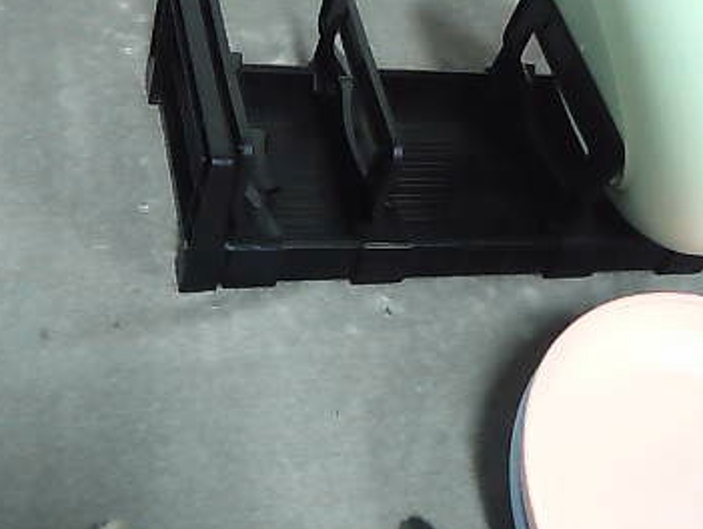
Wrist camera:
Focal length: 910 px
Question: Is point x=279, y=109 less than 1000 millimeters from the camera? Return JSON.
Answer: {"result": true}

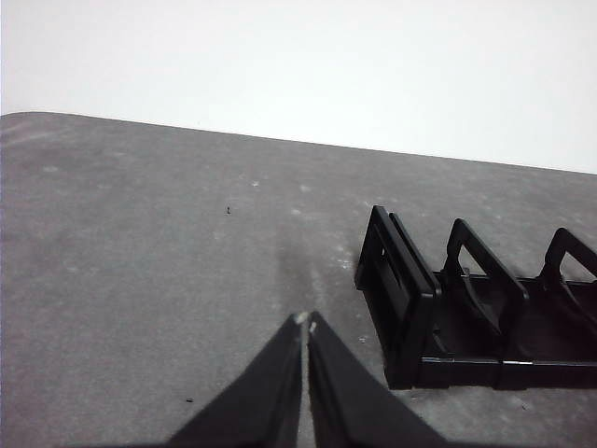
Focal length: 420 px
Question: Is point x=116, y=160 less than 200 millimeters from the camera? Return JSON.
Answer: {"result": false}

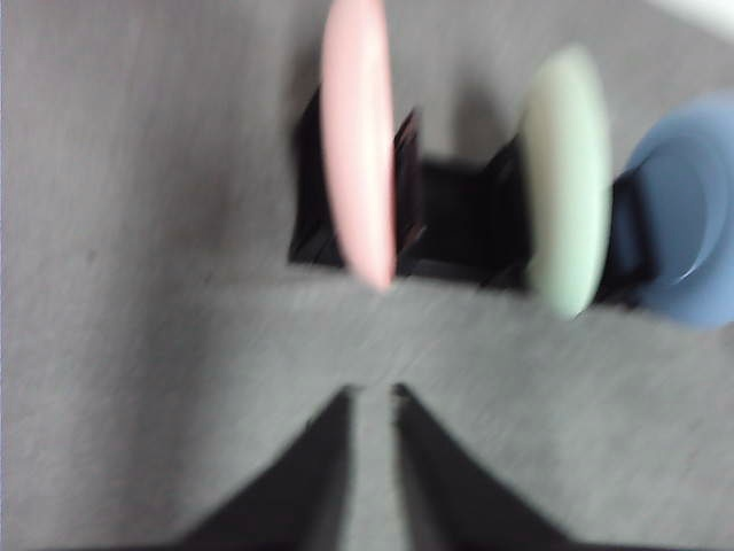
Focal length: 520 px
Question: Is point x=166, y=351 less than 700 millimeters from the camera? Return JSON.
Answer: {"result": true}

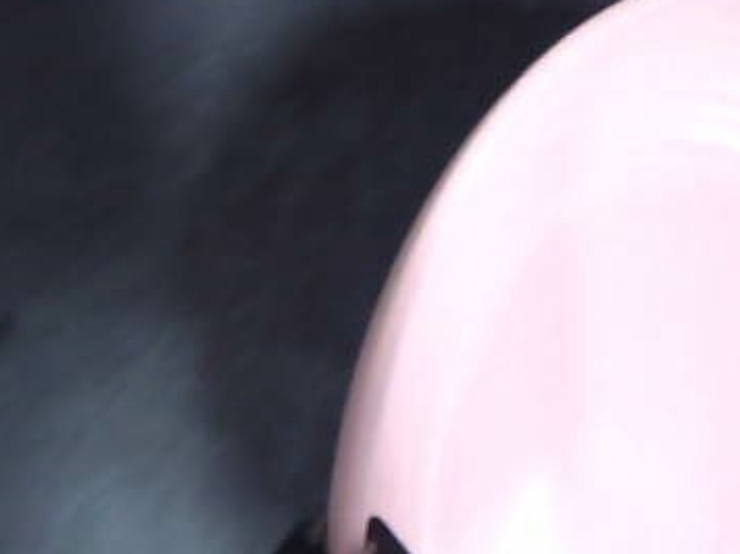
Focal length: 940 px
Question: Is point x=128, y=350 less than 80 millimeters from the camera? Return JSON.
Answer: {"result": false}

